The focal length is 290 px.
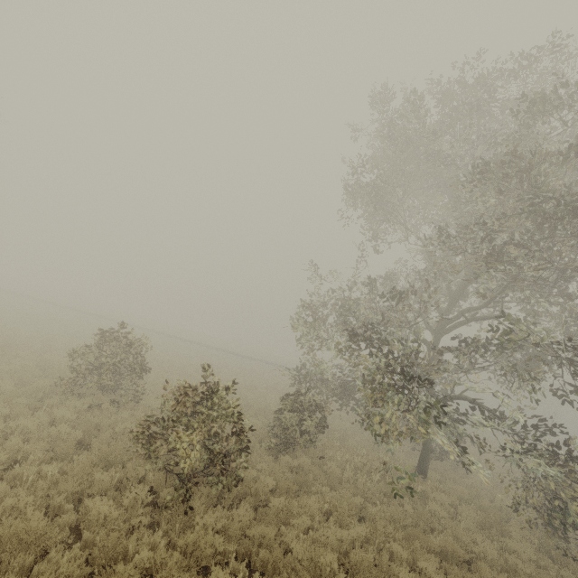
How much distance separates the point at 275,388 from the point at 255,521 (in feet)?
52.3

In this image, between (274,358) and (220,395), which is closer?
(220,395)

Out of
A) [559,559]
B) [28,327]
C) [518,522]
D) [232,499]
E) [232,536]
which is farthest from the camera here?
[28,327]

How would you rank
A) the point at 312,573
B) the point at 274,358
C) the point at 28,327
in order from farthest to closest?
the point at 274,358 → the point at 28,327 → the point at 312,573

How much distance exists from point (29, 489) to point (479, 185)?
13368 mm

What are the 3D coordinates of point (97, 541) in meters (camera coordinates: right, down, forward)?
(-3.49, 4.61, 5.28)

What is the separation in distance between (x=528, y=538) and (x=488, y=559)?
4312 millimetres

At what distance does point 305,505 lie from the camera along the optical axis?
8.11 m

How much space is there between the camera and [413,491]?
24.4 feet

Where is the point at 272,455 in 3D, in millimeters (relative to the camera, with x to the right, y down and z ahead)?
(-682, 6802, 11797)

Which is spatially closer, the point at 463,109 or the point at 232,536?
the point at 232,536

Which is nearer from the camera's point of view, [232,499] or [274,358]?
[232,499]

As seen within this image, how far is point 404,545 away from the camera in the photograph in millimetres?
7902

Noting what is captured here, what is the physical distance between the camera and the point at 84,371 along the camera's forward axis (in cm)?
1084

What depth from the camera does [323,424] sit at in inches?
476

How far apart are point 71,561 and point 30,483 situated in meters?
2.84

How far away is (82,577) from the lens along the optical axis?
192 inches

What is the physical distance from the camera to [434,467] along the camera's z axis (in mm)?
14562

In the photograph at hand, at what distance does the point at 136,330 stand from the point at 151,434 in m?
30.6

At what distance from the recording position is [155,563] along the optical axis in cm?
533

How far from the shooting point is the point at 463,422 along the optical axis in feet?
32.9

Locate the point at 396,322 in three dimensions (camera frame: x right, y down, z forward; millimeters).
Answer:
(4467, 1402, 11961)

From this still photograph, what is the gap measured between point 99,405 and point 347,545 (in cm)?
944
